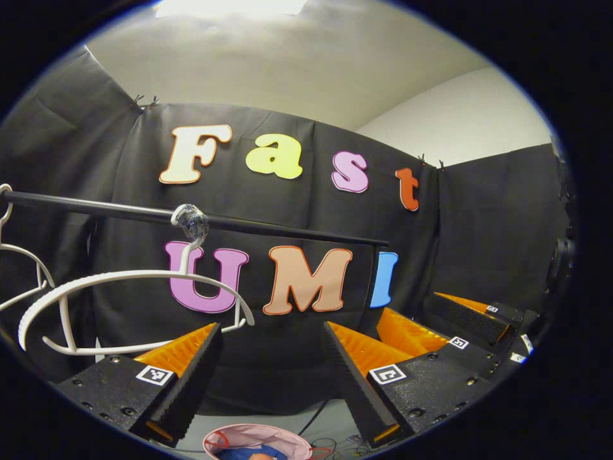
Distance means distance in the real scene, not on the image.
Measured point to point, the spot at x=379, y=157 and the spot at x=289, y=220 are 55.5 cm apart.
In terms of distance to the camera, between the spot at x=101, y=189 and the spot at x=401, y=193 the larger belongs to the spot at x=401, y=193.
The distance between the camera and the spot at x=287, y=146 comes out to 69.5 cm.
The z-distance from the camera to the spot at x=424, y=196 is 89.9 cm.
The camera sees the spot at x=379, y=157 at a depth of 84.2 cm.
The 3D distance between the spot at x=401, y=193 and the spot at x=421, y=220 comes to 17.0 cm.
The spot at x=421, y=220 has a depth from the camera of 85.8 cm.
